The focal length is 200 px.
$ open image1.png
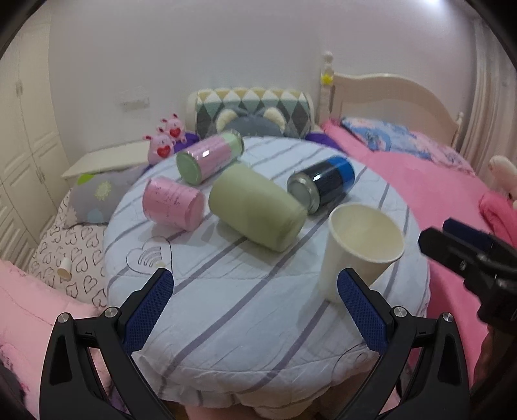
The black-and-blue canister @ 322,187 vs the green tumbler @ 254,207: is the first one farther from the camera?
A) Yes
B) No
A
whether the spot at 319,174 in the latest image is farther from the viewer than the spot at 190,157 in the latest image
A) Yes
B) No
B
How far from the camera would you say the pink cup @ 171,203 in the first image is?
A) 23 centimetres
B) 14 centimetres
A
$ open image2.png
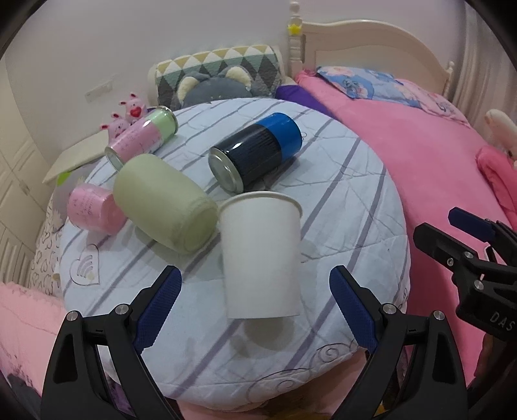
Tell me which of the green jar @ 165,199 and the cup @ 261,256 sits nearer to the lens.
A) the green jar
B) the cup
B
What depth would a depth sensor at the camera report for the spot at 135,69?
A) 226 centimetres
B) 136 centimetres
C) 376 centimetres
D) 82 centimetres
D
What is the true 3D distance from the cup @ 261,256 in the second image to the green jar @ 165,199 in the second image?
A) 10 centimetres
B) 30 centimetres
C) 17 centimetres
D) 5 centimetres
A
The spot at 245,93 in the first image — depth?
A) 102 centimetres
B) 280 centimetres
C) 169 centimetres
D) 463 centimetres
A
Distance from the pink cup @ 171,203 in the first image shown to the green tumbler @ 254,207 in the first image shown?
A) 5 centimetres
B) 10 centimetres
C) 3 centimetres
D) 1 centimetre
B
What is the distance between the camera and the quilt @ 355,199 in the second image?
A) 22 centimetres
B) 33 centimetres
A
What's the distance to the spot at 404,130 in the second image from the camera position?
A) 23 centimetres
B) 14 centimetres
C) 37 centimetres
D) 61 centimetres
D
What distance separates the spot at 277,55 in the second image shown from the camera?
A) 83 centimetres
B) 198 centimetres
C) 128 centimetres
A
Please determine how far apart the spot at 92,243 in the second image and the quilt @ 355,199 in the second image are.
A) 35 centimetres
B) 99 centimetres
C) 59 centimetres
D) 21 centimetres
A
